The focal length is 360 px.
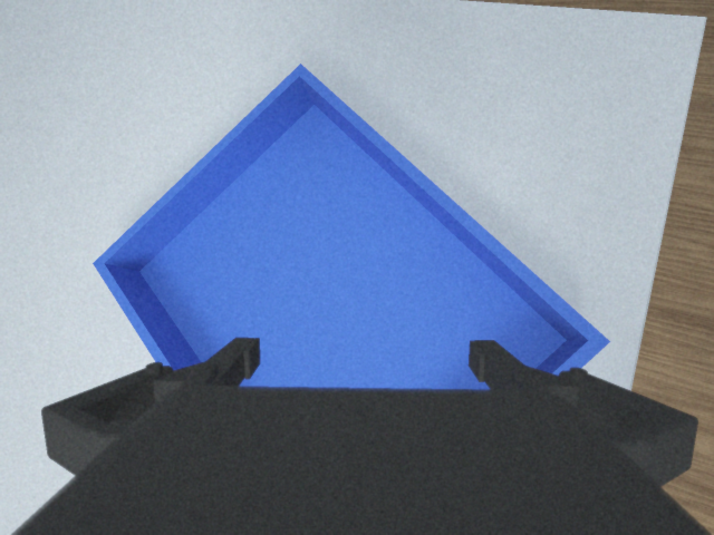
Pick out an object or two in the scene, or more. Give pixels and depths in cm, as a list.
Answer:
- tray [330,262]: 27.6 cm

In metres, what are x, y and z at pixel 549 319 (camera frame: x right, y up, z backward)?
(0.122, -0.033, -0.228)

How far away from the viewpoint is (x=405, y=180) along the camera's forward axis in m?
0.253

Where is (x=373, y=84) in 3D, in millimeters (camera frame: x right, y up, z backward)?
(13, 153, -301)

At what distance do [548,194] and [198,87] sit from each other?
320mm

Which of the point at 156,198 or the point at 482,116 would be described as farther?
the point at 156,198

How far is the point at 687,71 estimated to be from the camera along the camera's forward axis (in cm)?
25.0

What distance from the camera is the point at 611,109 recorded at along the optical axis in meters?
0.256

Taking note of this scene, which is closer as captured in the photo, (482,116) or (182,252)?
(482,116)

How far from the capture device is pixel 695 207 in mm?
783

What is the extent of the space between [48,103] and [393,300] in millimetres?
417

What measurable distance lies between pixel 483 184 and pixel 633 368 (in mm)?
152

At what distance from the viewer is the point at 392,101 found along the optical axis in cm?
29.4

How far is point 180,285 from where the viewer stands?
0.299m

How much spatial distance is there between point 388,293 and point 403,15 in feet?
0.785

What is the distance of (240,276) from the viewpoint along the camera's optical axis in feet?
0.949

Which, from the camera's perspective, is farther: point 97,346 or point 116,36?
point 116,36

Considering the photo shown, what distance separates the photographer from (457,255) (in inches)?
10.10
